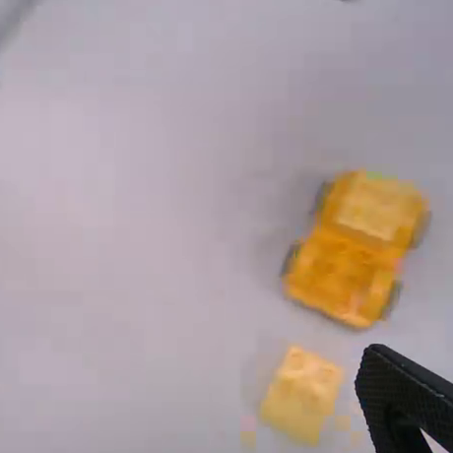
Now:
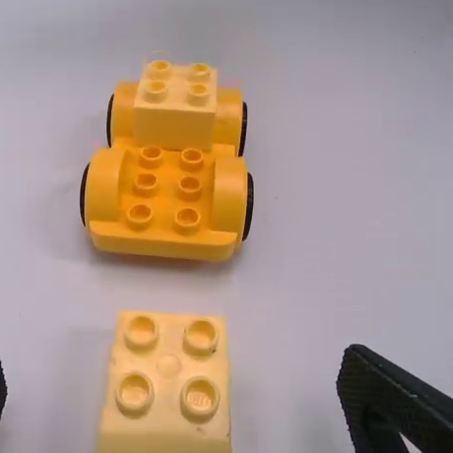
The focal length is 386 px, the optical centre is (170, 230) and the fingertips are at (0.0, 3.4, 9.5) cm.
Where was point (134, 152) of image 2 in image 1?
[328, 244]
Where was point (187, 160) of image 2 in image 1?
[361, 258]
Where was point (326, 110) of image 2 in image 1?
out of view
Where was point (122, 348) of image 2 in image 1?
[285, 365]
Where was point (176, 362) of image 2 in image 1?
[309, 382]
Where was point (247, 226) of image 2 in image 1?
[386, 312]
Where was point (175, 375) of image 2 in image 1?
[306, 387]
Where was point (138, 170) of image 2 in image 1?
[326, 258]
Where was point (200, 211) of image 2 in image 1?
[354, 299]
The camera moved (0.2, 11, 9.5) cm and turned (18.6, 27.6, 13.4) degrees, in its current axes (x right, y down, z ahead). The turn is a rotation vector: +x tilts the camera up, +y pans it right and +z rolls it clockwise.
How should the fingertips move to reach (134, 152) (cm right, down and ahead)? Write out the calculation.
Match in image 1: (328, 244)
Lens distortion: small
With the camera's turn undone = (328, 244) rotated by (-18.6, -27.6, -13.4) degrees = (151, 355)
Parallax in y = 355 − 152 = 203 px
Pixels from centre = 355 − 230 = 125 px
Depth = (focal length × move down − pixels from centre × move ahead) ÷ parallax = (386 × 11 − 125 × 9.5) ÷ 203 = (4246 − 1187.5) ÷ 203 = 3058.5 ÷ 203 = 15.1 cm
Right of the camera = (x − centre x) × depth ÷ focal length = (134 − 170) × 15.1 ÷ 386 = -1.4 cm
Down from the camera = (y − centre y) × depth ÷ focal length = (152 − 230) × 15.1 ÷ 386 = -3.1 cm
Offset = (right, down, depth) − fingertips = (-1.4, -3.1, 15.1) − (0.0, 3.4, 9.5) = (-1.4, -6.5, 5.6) cm
Is that point where the fingertips would close? no
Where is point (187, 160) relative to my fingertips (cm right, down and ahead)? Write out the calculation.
Match in image 1: (361, 258)
Lens distortion: small
With the camera's turn undone = (361, 258) rotated by (-18.6, -27.6, -13.4) degrees = (182, 359)
Parallax in y = 359 − 160 = 199 px
Pixels from centre = 359 − 230 = 129 px
Depth = (focal length × move down − pixels from centre × move ahead) ÷ parallax = (386 × 11 − 129 × 9.5) ÷ 199 = (4246 − 1225.5) ÷ 199 = 3020.5 ÷ 199 = 15.2 cm
Right of the camera = (x − centre x) × depth ÷ focal length = (187 − 170) × 15.2 ÷ 386 = 0.7 cm
Down from the camera = (y − centre y) × depth ÷ focal length = (160 − 230) × 15.2 ÷ 386 = -2.8 cm
Offset = (right, down, depth) − fingertips = (0.7, -2.8, 15.2) − (0.0, 3.4, 9.5) = (0.7, -6.2, 5.7) cm
Is that point where the fingertips would close? no
